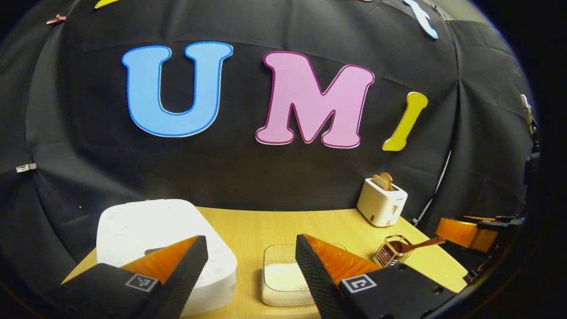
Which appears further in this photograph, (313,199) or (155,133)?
(313,199)

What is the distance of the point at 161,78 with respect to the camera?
402 mm

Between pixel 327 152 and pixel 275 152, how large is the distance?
17.7 centimetres

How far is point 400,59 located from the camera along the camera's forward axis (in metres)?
0.496

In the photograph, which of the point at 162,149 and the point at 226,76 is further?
the point at 162,149

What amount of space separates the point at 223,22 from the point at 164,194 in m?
0.687

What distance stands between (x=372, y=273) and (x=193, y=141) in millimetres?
561

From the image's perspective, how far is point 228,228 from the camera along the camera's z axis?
60.8 cm

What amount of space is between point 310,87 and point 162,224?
1.797 ft

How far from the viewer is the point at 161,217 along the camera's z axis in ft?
1.167

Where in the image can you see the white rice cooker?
[158,232]

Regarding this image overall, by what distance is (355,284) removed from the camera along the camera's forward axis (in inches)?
2.58

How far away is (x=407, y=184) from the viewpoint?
780 millimetres

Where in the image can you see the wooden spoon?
(417,244)

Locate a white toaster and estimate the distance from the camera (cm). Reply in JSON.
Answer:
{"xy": [382, 201], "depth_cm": 66.8}

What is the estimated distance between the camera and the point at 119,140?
44.9 centimetres

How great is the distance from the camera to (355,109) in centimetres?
56.0

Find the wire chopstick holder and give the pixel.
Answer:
[391,251]

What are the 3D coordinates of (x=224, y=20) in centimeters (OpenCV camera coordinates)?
(-13.9, -42.7, 36.7)

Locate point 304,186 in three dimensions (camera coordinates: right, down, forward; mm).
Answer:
(79, 114, 700)

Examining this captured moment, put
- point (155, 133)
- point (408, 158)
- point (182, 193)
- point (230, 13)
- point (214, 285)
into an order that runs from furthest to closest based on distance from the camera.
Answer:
point (408, 158) > point (182, 193) > point (155, 133) > point (230, 13) > point (214, 285)
